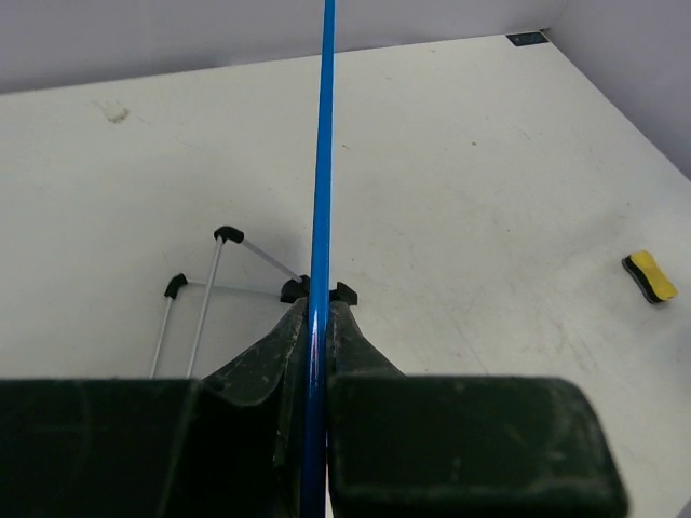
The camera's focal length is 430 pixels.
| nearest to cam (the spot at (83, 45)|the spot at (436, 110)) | spot at (83, 45) |
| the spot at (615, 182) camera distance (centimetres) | 67 |
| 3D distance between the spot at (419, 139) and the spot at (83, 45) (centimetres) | 42 |
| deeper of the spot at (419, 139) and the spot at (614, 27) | spot at (614, 27) |
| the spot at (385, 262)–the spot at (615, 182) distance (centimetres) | 46 |
